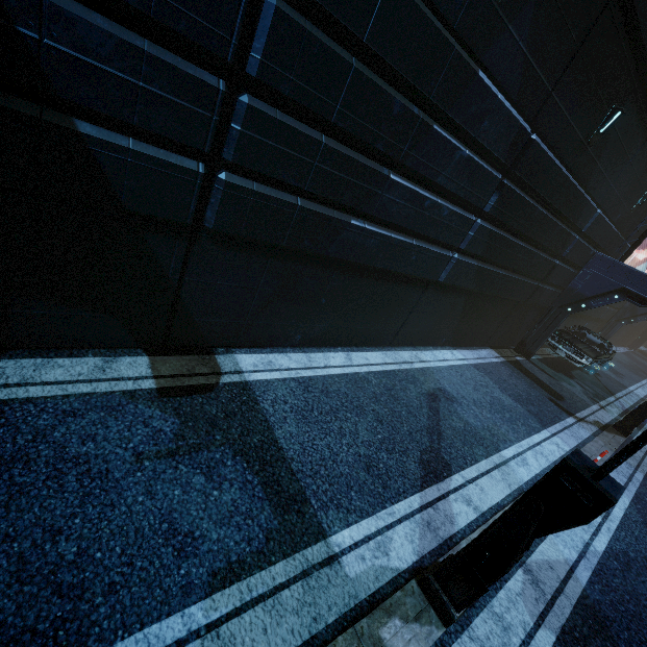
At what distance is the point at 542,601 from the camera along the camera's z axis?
470cm

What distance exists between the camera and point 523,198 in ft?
26.6

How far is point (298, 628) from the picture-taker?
10.8 feet

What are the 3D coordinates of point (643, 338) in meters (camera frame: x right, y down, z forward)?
(32.33, 1.47, 33.52)

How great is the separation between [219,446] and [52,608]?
2124 millimetres

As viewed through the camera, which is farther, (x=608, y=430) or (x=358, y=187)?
(x=608, y=430)

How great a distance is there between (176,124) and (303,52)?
171 centimetres

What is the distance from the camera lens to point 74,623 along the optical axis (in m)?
2.69

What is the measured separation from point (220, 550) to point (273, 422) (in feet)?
6.61

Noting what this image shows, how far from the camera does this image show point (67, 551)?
9.95 feet

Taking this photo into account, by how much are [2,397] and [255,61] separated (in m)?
4.85

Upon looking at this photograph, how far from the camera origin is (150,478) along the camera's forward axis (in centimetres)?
386

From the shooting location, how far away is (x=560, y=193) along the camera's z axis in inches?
348

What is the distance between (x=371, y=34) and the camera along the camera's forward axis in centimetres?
417

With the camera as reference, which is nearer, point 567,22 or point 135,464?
point 135,464

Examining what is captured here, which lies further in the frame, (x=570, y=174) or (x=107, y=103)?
(x=570, y=174)

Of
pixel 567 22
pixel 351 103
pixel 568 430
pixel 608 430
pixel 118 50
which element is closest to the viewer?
pixel 118 50

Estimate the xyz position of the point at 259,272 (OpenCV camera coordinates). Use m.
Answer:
(-1.09, -0.88, 5.73)

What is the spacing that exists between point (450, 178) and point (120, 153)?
5.51 m

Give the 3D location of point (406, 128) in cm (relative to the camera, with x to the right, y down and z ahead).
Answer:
(131, -307, 525)

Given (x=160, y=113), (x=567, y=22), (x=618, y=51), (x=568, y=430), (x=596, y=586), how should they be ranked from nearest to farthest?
(x=160, y=113) < (x=596, y=586) < (x=567, y=22) < (x=618, y=51) < (x=568, y=430)

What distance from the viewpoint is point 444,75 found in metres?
5.02

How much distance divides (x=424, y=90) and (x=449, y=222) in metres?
2.83
